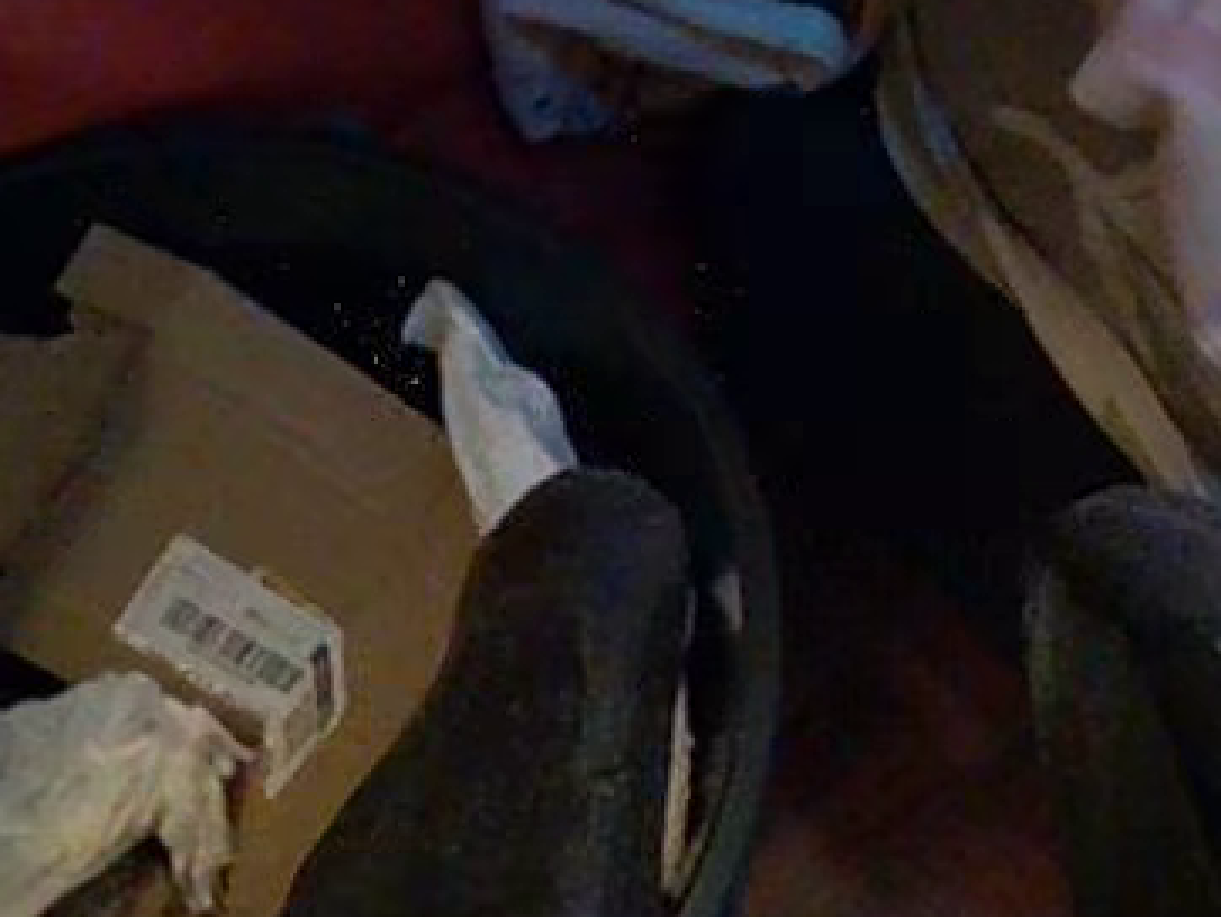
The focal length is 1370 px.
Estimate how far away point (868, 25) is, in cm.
39.4
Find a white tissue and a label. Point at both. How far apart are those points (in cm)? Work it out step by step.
White tissue: at (25, 797), depth ≈ 40.4 cm
Label: at (251, 645), depth ≈ 42.0 cm
Gap in the image plane ≈ 7.5 cm
Depth gap = 42.0 − 40.4 = 1.6 cm
Distance = √(gap in the image plane² + depth gap²) = √(7.5² + 1.6²) = 7.7 cm
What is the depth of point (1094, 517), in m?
0.09
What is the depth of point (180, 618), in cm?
41.6
